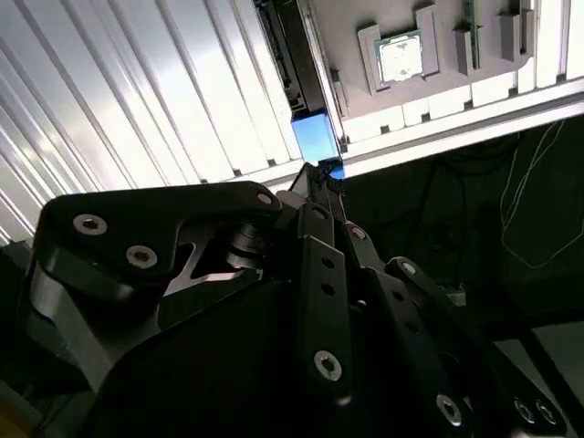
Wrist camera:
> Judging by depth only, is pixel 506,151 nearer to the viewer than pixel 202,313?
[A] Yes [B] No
B
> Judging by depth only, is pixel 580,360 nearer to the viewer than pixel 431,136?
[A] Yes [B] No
B
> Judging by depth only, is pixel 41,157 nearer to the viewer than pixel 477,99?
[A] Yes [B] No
B
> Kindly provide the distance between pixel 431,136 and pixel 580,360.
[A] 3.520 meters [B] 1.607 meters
B
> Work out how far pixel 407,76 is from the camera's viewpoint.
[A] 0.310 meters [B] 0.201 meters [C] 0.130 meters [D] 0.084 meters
A
